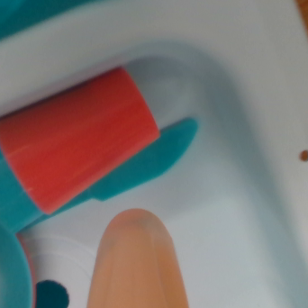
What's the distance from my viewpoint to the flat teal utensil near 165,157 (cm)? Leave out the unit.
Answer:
23.3
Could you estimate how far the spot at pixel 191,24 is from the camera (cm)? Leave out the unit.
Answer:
16.8
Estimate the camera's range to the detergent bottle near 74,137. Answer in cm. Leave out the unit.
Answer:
19.9
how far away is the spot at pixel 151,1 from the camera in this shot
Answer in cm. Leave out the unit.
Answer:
16.7
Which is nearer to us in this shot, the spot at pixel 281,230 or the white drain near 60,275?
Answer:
spot at pixel 281,230
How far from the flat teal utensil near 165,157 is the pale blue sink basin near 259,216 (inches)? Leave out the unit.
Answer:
1.8
